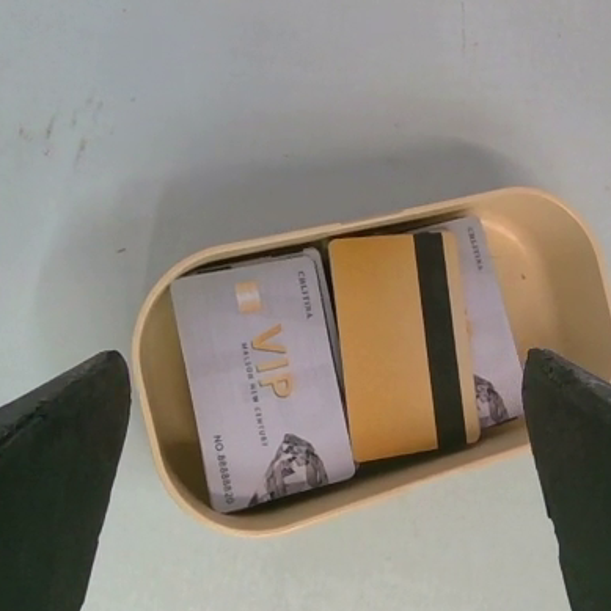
How much jaw opening does the silvery VIP card at <252, 321> require? (in centimetres)
About 5.4 centimetres.
how long the silvery VIP card at <252, 321> is? (in centimetres)
About 8.5 centimetres.
I need to know which is nearer the camera, the beige tray or the silvery VIP card at <252, 321>.
The silvery VIP card.
